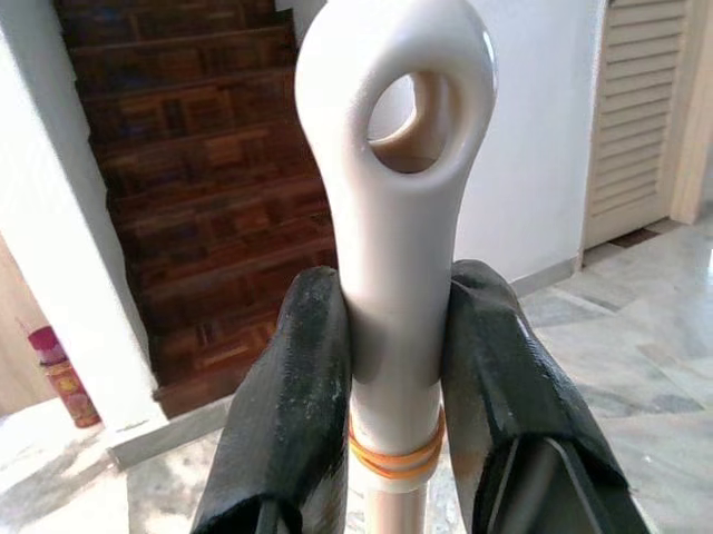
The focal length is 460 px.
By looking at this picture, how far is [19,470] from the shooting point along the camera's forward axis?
3.555ft

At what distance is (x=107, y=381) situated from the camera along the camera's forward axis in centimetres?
91.5

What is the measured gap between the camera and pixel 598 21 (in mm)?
1199

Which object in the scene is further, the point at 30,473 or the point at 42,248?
the point at 30,473

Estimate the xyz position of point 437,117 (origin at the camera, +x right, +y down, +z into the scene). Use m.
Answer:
(0.011, -0.022, 0.068)

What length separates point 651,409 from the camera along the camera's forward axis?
3.256 feet

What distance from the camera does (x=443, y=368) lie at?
3.53 inches

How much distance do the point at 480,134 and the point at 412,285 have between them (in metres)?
0.026

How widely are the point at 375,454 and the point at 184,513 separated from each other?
3.248 ft

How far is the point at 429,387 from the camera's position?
9.3cm

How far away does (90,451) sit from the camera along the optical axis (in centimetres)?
110.2

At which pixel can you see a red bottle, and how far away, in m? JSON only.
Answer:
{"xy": [66, 379], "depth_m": 1.088}

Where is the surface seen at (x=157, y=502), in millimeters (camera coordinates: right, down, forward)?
(-422, 492, 941)

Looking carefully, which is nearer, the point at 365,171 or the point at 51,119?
the point at 365,171

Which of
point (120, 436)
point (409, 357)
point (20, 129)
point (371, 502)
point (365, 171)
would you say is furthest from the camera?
point (120, 436)

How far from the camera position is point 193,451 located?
1.048 m

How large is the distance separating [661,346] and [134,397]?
1.276 metres

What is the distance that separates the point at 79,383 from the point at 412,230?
1.284 metres
